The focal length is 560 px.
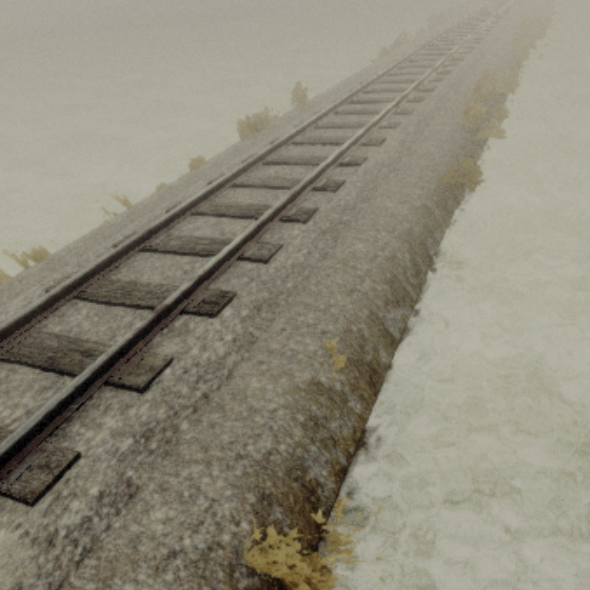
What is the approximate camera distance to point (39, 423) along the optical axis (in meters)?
4.52

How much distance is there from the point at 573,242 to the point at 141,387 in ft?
27.3

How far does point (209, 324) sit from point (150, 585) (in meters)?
3.06

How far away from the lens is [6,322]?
6046 millimetres

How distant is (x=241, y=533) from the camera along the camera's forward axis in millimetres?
3942

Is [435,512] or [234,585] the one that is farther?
[435,512]

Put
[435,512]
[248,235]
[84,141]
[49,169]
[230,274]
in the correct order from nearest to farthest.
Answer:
[435,512], [230,274], [248,235], [49,169], [84,141]

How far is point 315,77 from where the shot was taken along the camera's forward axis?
2908cm

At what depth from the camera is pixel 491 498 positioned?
5.16 metres

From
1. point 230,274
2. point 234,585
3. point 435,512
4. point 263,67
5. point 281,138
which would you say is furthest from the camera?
point 263,67

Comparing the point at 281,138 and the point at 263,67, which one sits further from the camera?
the point at 263,67

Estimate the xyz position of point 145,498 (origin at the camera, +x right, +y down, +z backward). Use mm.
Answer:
(-1165, 1590, -4164)

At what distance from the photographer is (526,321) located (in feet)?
26.3

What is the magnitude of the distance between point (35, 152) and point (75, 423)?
710 inches

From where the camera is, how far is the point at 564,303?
8378 mm

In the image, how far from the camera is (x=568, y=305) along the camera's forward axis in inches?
328

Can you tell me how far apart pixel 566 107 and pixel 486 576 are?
18.3 meters

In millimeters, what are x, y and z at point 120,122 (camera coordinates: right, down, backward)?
(-7140, -6924, -23447)

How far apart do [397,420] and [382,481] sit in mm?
852

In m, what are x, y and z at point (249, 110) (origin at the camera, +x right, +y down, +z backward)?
(-1.85, -7.30, -23.25)

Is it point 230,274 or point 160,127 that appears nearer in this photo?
point 230,274
